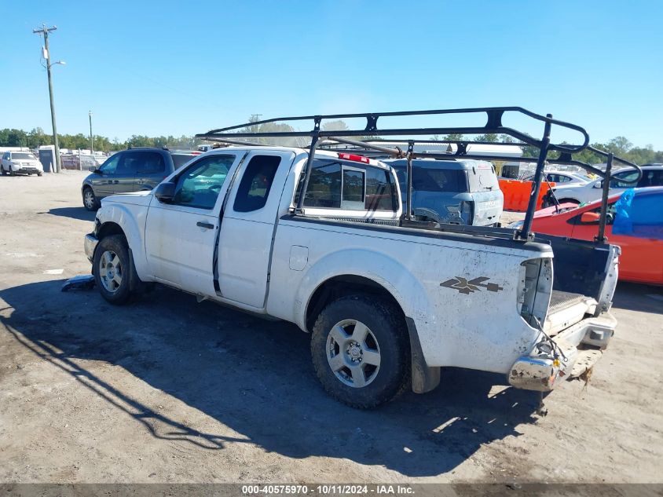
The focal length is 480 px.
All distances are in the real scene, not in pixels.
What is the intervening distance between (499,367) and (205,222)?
295 centimetres

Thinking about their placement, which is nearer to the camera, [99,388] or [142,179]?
[99,388]

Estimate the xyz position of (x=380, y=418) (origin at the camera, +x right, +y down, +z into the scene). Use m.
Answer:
(0.37, 1.26, 3.54)

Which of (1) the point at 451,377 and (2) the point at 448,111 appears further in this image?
(1) the point at 451,377

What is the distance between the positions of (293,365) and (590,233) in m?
5.43

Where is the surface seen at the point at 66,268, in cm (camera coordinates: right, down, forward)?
(-425, 31, 763)

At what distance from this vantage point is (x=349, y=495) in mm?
2727

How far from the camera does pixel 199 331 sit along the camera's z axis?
5.07 meters

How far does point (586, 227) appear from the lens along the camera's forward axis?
7.45 meters

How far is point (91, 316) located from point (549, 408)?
4726 mm

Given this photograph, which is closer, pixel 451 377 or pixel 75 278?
pixel 451 377

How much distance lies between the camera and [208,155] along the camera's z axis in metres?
4.95

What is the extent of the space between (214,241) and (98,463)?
2.16 m

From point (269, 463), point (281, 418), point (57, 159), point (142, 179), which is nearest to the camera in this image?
point (269, 463)

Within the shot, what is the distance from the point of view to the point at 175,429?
327cm

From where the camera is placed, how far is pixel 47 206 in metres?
15.9

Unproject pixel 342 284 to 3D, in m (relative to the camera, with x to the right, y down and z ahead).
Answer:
(0.09, 0.30, 3.89)

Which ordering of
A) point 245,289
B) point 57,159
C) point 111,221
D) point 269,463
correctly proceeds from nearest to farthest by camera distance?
point 269,463
point 245,289
point 111,221
point 57,159

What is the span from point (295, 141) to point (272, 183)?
703 millimetres

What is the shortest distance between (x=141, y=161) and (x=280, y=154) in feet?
30.9

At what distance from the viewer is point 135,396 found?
145 inches

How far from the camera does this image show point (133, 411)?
137 inches

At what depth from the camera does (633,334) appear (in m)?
5.64
